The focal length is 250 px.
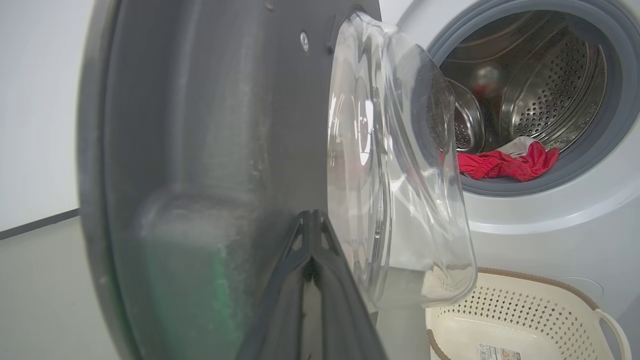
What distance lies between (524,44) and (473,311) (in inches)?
27.03

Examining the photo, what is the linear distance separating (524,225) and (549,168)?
120 millimetres

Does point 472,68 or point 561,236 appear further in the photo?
point 472,68

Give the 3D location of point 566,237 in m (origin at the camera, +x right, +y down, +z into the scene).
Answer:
(0.469, 0.083, 0.447)

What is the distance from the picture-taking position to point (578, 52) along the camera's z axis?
1.824 ft

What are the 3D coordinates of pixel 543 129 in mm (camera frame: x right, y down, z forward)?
(630, -183, 665)

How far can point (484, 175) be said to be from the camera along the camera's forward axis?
0.494 meters

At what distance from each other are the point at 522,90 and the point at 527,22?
0.169 metres

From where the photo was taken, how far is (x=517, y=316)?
53.5 centimetres

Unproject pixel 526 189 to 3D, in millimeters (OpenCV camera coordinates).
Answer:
(391, -8, 452)

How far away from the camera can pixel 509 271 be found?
515 millimetres

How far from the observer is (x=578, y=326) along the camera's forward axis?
0.441 metres

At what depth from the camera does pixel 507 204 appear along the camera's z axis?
481mm

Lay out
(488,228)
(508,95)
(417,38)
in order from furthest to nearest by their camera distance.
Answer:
(508,95) > (488,228) > (417,38)

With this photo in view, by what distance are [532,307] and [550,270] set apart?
9.2 centimetres

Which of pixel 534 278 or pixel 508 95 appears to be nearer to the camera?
pixel 534 278

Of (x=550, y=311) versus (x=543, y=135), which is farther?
(x=543, y=135)

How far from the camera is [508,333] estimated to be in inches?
21.13

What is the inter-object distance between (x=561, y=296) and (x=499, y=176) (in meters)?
0.272

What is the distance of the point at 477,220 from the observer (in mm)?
521

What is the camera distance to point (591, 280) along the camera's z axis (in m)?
0.468

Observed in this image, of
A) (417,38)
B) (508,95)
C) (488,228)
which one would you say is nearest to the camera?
(417,38)

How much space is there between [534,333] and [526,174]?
0.366 metres
